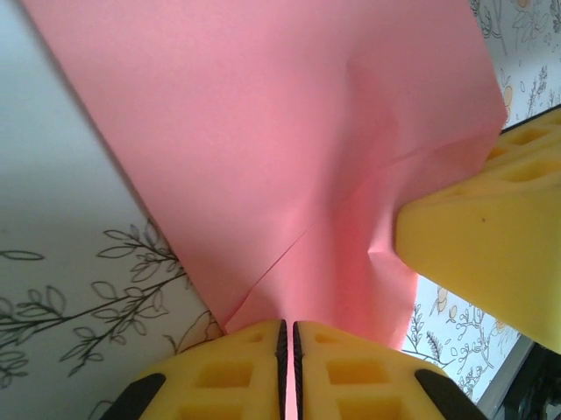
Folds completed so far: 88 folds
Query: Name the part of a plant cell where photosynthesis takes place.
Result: Photosynthesis takes place in the chloroplasts.
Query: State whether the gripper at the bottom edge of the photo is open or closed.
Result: The gripper is closed or nearly closed, with its fingers almost touching.
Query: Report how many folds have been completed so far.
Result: 88 folds
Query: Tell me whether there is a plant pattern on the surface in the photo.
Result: Yes, the surface is decorated with drawings of leafy stems.
Query: Need depth of the point at (115, 199) from the camera. Round it.
Result: 6 cm
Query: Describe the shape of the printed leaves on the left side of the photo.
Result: Small pointed ovals
Query: Is the distance from the camera to the pink paper at pixel (289, 131) smaller than the distance from the camera to the point at (398, 275)? Return a boolean.
Result: true
